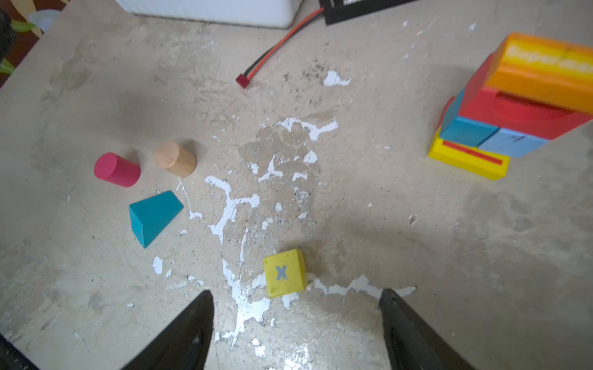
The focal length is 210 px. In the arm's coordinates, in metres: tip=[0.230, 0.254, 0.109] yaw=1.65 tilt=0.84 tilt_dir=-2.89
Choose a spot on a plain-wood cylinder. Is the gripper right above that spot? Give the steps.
Plain-wood cylinder: at (176, 159)
Spot straight below the gripper: (314, 283)
Gap right in the image ≈ -0.138 m
Gap up in the image ≈ 0.112 m
Image right, in the arm's axes = (cos(yaw), sin(yaw)) = (cos(1.65), sin(1.65)) = (-0.079, 0.997)
Image up, in the arm's axes = (-sin(yaw), cos(yaw)) = (-0.997, -0.079)
Move = gap right * image right + gap up * image up = -0.138 * (-0.079, 0.997) + 0.112 * (-0.997, -0.079) = (-0.101, -0.146) m
Target = tip + move = (0.230, 0.254) + (-0.101, -0.146) = (0.129, 0.108) m
Distance to move = sqrt((-0.101)^2 + (-0.146)^2) = 0.178 m
Lined up (within 0.02 m)? 0.178 >= 0.02, so no
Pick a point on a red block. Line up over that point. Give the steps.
Red block: at (489, 105)
Spot straight below the gripper: (314, 283)
Gap right in the image ≈ 0.131 m
Gap up in the image ≈ 0.111 m
Image right, in the arm's axes = (cos(yaw), sin(yaw)) = (cos(1.65), sin(1.65)) = (-0.079, 0.997)
Image up, in the arm's axes = (-sin(yaw), cos(yaw)) = (-0.997, -0.079)
Move = gap right * image right + gap up * image up = 0.131 * (-0.079, 0.997) + 0.111 * (-0.997, -0.079) = (-0.121, 0.122) m
Target = tip + move = (0.230, 0.254) + (-0.121, 0.122) = (0.109, 0.376) m
Distance to move = sqrt((-0.121)^2 + 0.122^2) = 0.172 m
Lined up before the move (within 0.02 m)? 0.172 >= 0.02, so no
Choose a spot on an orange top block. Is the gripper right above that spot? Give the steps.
Orange top block: at (540, 70)
Spot straight below the gripper: (314, 283)
Gap right in the image ≈ 0.140 m
Gap up in the image ≈ 0.111 m
Image right, in the arm's axes = (cos(yaw), sin(yaw)) = (cos(1.65), sin(1.65)) = (-0.079, 0.997)
Image up, in the arm's axes = (-sin(yaw), cos(yaw)) = (-0.997, -0.079)
Move = gap right * image right + gap up * image up = 0.140 * (-0.079, 0.997) + 0.111 * (-0.997, -0.079) = (-0.122, 0.131) m
Target = tip + move = (0.230, 0.254) + (-0.122, 0.131) = (0.108, 0.385) m
Distance to move = sqrt((-0.122)^2 + 0.131^2) = 0.179 m
Lined up (within 0.02 m)? 0.179 >= 0.02, so no
